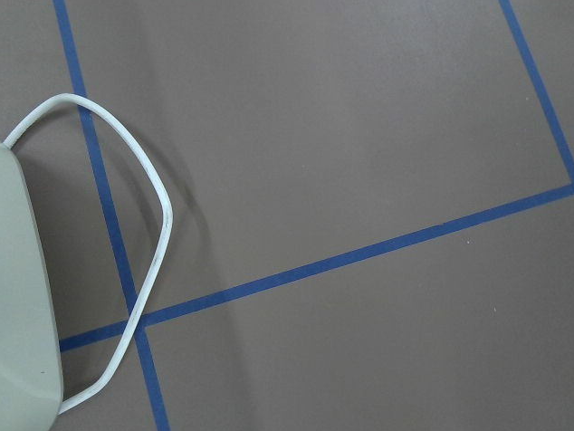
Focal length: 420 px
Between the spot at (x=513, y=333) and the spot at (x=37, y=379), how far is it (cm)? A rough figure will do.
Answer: approx 37 cm
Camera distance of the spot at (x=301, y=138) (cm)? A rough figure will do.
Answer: 37 cm.
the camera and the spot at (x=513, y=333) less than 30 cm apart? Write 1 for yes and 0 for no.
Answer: 0
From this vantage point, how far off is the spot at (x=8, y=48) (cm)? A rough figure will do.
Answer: About 38 cm from the camera.
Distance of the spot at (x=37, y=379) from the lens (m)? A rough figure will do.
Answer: Estimated at 0.29 m.
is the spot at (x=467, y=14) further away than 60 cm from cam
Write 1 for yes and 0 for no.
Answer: 0
